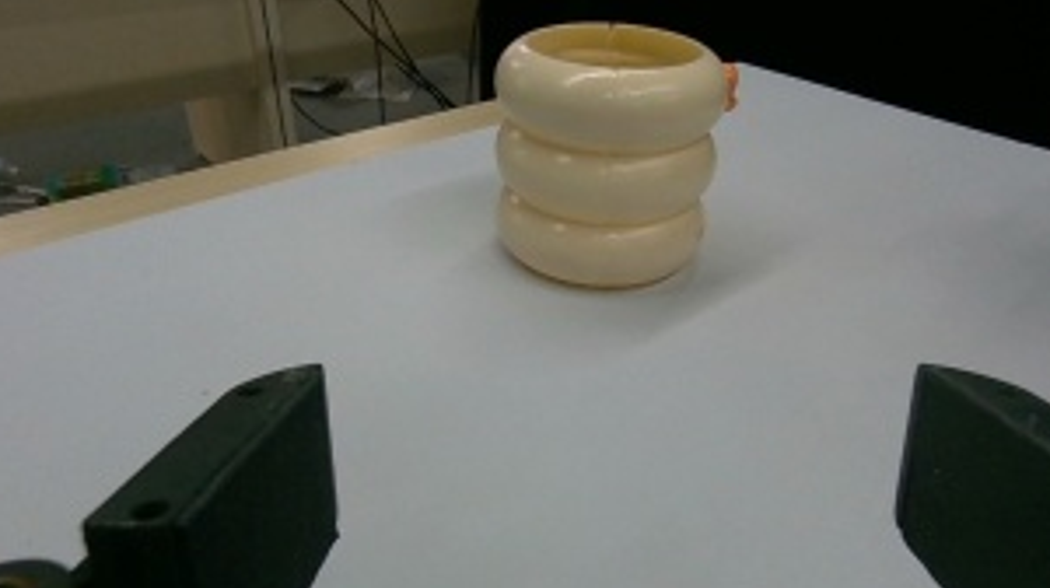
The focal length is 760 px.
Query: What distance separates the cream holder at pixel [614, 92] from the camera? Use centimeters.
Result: 30.1
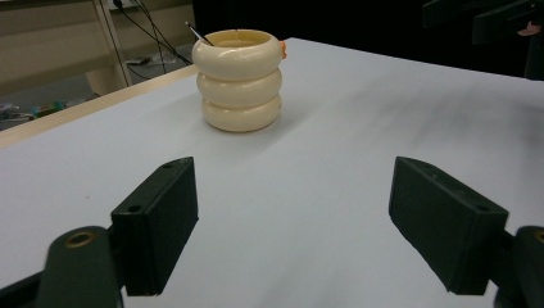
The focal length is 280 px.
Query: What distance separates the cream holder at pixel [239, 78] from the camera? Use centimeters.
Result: 29.4
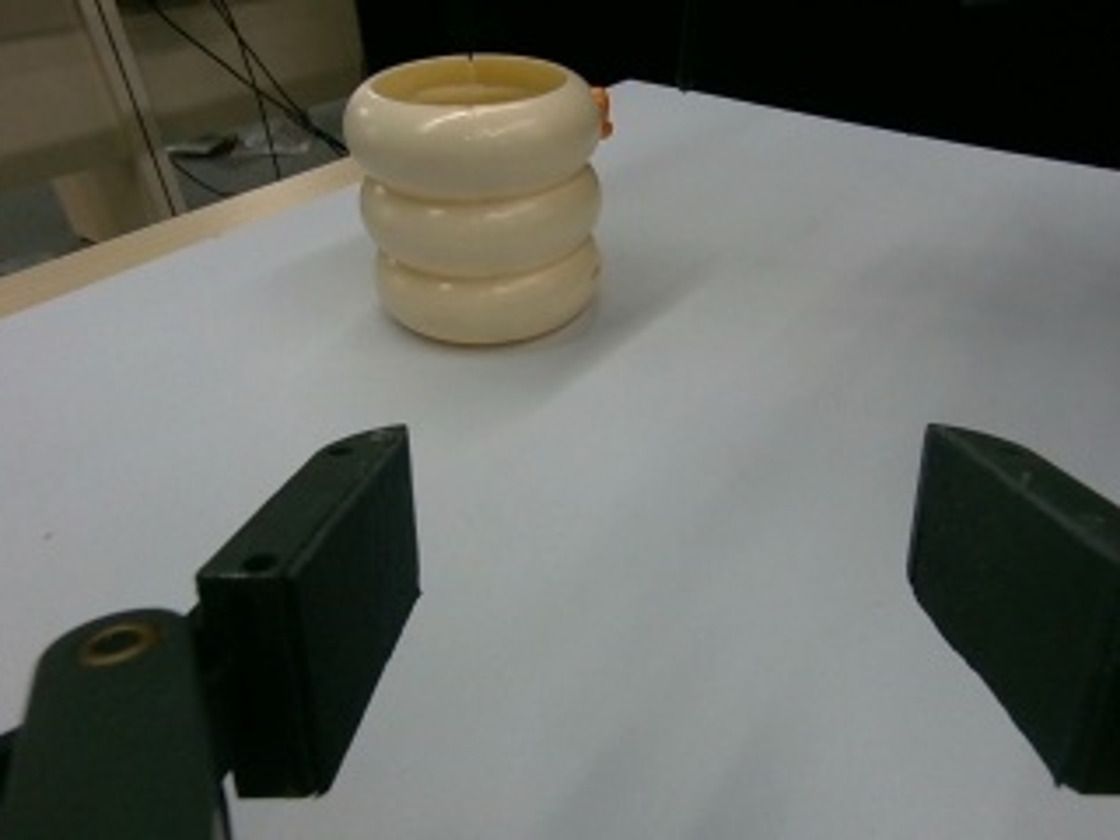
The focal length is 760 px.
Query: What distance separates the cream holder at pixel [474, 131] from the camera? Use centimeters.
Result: 27.2
